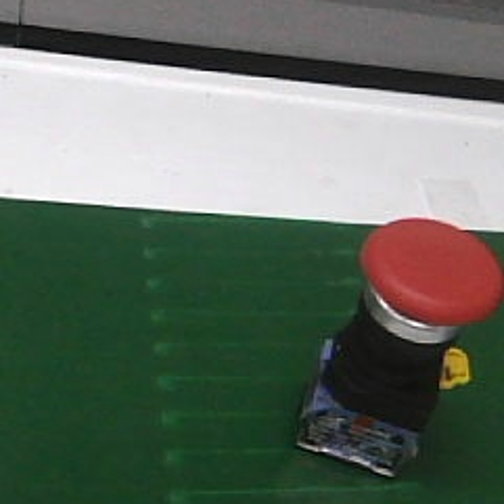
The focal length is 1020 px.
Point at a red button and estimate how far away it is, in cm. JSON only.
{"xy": [436, 275], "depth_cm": 28.3}
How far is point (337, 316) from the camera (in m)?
0.362
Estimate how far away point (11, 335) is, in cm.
33.3
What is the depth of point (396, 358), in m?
0.294
